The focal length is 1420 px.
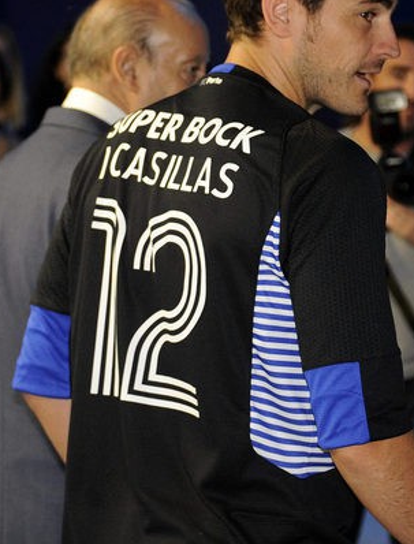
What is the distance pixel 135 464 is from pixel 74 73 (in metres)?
1.07

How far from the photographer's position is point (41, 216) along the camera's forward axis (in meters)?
2.43

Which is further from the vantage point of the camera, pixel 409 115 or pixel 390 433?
pixel 409 115

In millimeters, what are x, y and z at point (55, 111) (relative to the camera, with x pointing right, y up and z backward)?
(-273, 289, -2558)

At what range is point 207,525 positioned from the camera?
166 centimetres

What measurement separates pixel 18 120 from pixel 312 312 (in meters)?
3.52

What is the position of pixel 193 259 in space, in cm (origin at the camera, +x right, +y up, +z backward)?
(-2, 2, -168)

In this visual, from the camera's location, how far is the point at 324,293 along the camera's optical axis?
5.28 ft

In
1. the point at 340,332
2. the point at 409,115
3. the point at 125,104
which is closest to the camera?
the point at 340,332

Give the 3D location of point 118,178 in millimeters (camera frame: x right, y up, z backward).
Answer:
(-114, 120, -1820)

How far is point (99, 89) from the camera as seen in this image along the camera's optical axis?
255 cm

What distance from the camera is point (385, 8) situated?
1.82 metres

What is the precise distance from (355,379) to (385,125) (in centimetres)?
164

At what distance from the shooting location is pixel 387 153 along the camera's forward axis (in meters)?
3.20

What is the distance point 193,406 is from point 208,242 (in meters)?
0.19

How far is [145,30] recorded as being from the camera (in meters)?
2.53

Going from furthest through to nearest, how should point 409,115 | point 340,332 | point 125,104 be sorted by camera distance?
1. point 409,115
2. point 125,104
3. point 340,332

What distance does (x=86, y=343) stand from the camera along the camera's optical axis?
1833 millimetres

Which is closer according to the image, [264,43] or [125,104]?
[264,43]

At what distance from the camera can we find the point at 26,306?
246cm

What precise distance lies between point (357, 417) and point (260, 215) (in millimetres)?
257

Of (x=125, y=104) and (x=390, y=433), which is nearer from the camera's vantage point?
(x=390, y=433)

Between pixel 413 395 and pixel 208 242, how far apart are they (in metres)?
1.60
